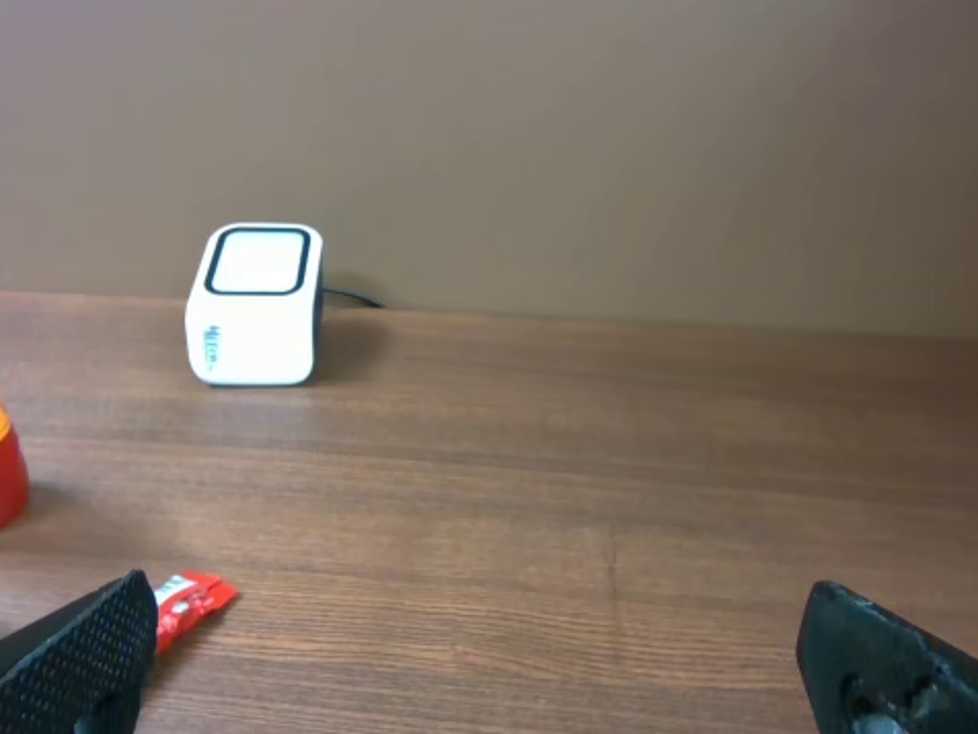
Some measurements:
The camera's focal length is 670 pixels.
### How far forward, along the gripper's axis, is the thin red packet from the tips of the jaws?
Roughly 161 millimeters

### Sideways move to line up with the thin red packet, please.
Left by 132 millimeters

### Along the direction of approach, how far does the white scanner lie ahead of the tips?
Roughly 381 millimeters

